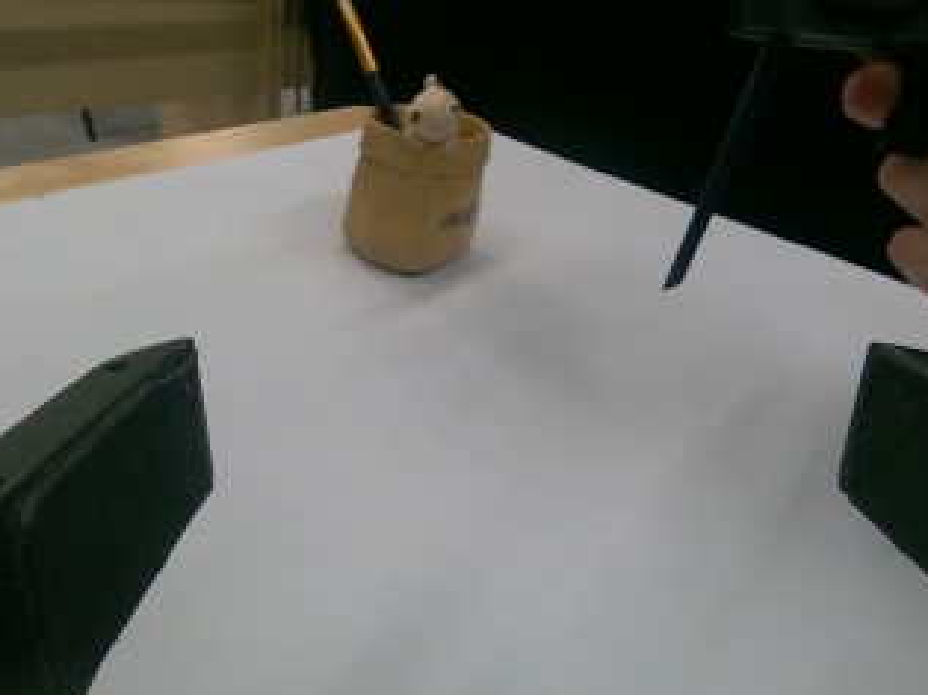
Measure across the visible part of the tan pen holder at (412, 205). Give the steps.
Real size ≈ 7.3 cm
Edge pixels: (354, 178), (479, 203)
Apparent size = sqrt((479 - 354)^2 + (203 - 178)^2) = 127 px
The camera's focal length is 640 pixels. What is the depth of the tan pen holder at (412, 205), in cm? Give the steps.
Distance = focal length * real size / apparent size = 640 * 7.3 / 127 = 36.8 cm
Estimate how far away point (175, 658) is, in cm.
17.7
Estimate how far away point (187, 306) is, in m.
0.313
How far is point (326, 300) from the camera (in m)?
0.339
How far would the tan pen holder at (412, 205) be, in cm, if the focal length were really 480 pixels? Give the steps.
Distance = focal length * real size / apparent size = 480 * 7.3 / 127 = 27.6 cm
